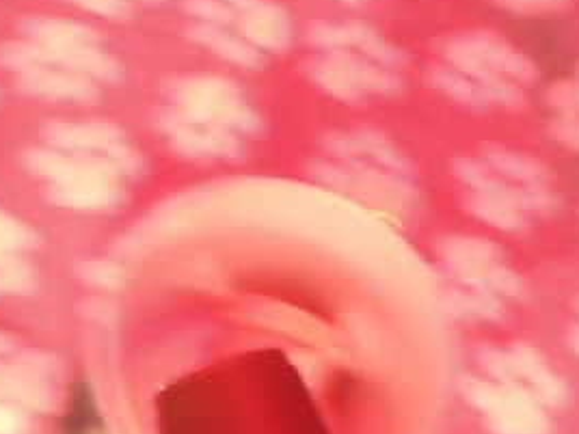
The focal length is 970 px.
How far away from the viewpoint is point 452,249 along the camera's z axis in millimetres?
324

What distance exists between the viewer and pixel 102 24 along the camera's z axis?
13.12 inches

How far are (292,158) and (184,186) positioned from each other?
38mm

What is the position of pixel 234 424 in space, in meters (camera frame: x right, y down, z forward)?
(-0.007, 0.026, 0.122)

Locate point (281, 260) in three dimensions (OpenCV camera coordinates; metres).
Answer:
(-0.002, 0.011, 0.252)

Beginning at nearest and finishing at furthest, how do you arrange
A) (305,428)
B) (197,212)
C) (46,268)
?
1. (305,428)
2. (197,212)
3. (46,268)

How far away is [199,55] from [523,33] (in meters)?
0.117

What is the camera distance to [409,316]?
23.6 cm

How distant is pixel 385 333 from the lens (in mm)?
246

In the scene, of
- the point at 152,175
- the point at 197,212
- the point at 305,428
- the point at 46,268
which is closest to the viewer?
the point at 305,428

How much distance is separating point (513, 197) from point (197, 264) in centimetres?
13.5

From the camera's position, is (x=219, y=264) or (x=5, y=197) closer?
(x=219, y=264)

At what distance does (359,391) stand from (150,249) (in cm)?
7.3

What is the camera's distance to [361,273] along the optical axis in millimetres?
244

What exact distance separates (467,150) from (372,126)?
34 mm

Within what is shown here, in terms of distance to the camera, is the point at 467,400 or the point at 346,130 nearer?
the point at 467,400

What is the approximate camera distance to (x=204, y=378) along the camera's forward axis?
0.127 meters

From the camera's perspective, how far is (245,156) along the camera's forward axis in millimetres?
323

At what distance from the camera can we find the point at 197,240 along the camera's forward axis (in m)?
0.238

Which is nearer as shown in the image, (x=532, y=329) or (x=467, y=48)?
(x=532, y=329)

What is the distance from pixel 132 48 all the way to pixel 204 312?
0.359 ft

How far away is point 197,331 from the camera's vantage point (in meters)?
0.266

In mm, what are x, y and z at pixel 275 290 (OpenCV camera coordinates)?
(-4, 20, 261)
